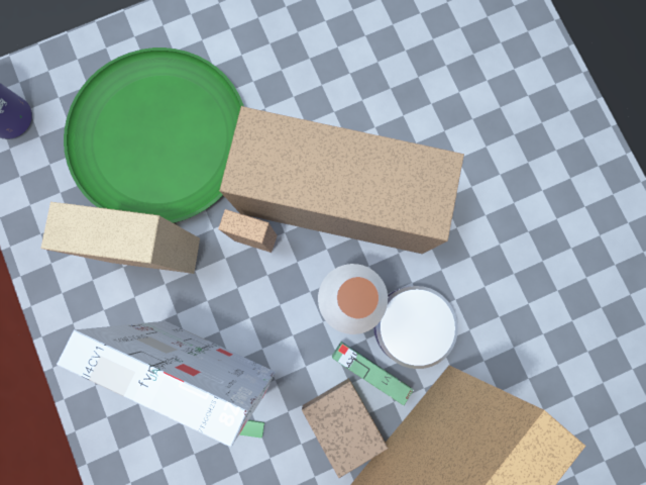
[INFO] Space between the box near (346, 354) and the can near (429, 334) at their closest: 1.4 cm
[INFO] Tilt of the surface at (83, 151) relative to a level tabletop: 17 degrees
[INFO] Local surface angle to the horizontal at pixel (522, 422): 90 degrees
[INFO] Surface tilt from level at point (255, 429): 0 degrees
